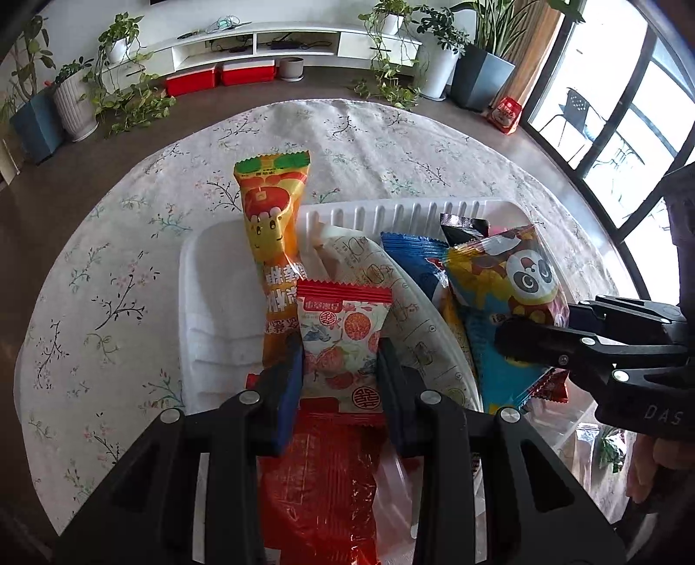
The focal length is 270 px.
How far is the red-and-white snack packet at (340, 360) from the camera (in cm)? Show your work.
True size ≈ 5.8 cm
Opposite edges: (338, 411), (344, 283)
Apparent size = √((344 - 338)² + (411 - 283)²) = 128 px
Depth = focal length · true size / apparent size = 270 · 5.8 / 128 = 12.2 cm
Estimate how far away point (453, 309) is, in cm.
12.6
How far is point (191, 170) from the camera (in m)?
0.207
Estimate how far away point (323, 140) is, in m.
0.243
